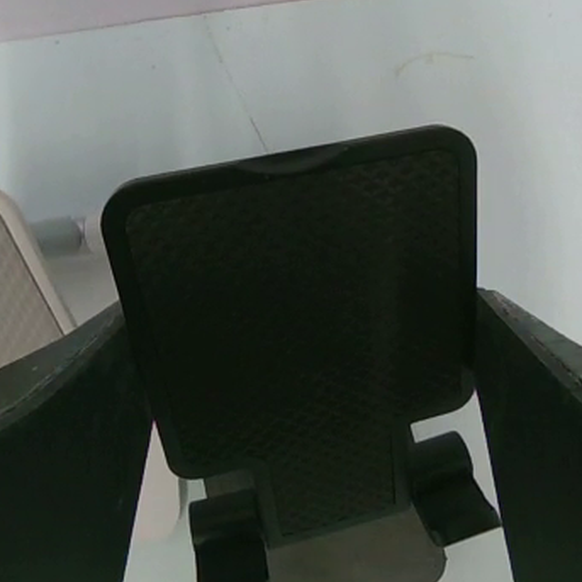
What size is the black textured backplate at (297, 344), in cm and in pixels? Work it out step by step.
Real span ≈ 6.7 cm
Edge pixels: (145, 373), (472, 313)
Span in the image = √((472 − 145)² + (373 − 313)²) = 332 px
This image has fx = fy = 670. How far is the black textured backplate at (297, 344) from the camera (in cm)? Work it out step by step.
Depth = focal length × real span ÷ span in the image = 670 × 6.7 ÷ 332 = 13.5 cm
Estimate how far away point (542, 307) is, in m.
0.234
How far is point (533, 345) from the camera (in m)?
0.108
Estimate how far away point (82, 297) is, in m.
0.242
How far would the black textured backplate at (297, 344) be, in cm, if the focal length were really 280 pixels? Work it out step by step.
Depth = focal length × real span ÷ span in the image = 280 × 6.7 ÷ 332 = 5.7 cm
